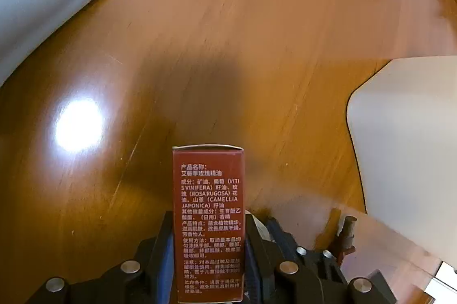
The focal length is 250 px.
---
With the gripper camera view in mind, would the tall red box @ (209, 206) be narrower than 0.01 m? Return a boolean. false
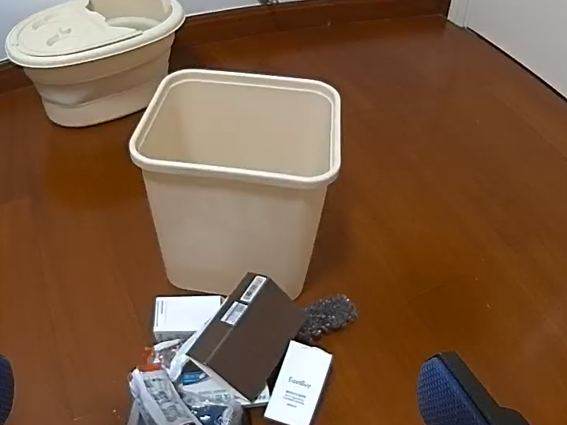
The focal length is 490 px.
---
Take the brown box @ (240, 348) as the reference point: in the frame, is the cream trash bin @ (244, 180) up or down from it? up
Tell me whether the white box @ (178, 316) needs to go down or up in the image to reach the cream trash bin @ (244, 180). up
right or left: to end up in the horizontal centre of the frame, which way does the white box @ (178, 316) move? right
